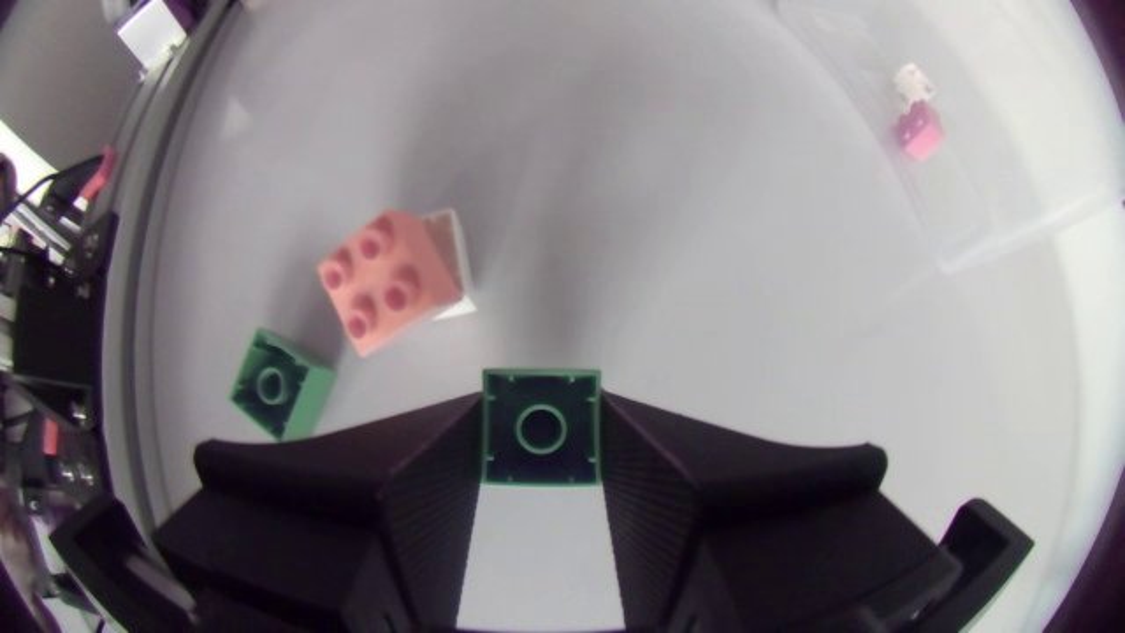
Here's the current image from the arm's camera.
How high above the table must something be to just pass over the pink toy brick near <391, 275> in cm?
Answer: 4.7 cm
